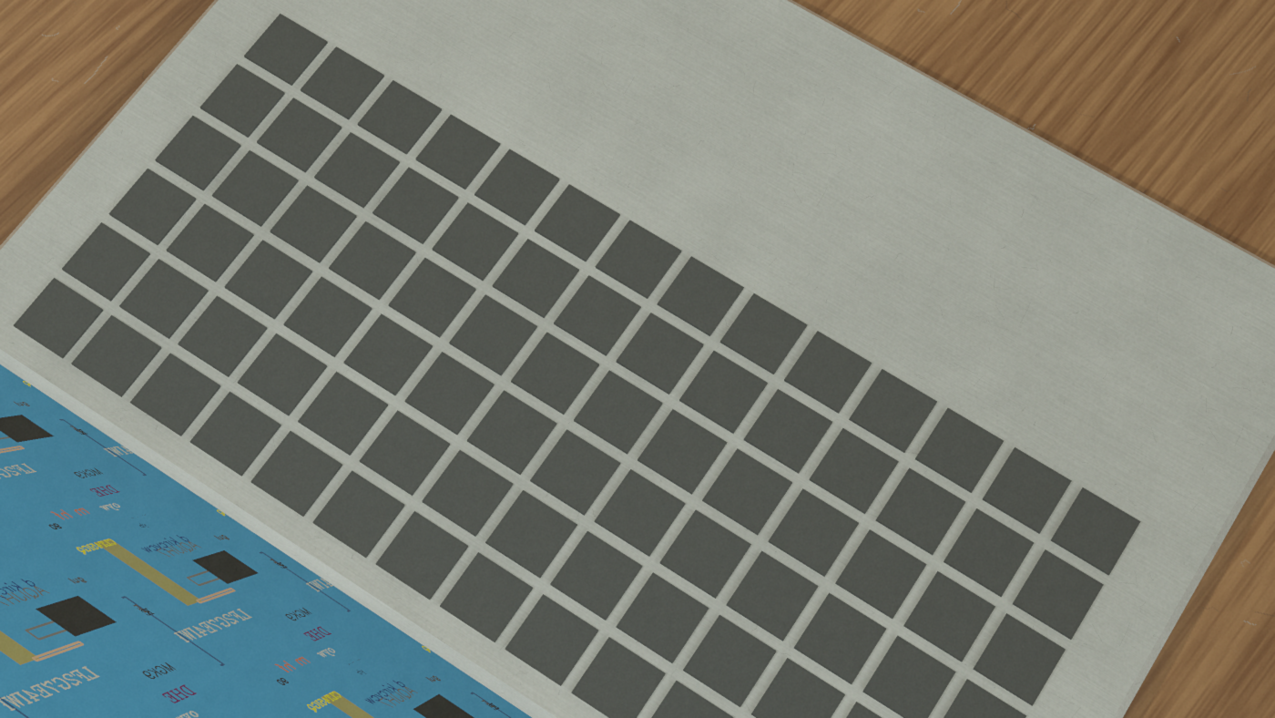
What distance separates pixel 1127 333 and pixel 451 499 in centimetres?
17.5

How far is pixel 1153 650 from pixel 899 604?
0.200 ft

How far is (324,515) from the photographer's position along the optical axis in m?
0.476

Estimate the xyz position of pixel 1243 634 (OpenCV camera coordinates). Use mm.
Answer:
(148, 67, 478)

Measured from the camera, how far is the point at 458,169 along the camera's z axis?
0.513 m

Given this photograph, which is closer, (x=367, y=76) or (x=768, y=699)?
(x=768, y=699)

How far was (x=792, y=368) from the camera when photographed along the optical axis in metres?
0.491

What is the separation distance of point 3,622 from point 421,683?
4.02 inches

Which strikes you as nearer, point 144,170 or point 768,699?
point 768,699

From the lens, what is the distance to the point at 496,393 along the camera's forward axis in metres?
0.490

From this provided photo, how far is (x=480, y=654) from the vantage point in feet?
1.522

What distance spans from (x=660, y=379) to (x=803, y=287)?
0.147ft

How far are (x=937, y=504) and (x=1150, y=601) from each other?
5.5 cm

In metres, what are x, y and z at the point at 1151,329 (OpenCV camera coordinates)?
(0.130, -0.008, 0.496)

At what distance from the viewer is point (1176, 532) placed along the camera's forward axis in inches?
18.72

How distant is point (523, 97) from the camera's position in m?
0.523

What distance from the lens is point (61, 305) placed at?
49.8 cm

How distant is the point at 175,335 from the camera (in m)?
0.496

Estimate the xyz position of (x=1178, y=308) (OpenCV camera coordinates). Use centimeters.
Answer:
(13.8, -1.3, 49.9)

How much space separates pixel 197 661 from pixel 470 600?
0.091m
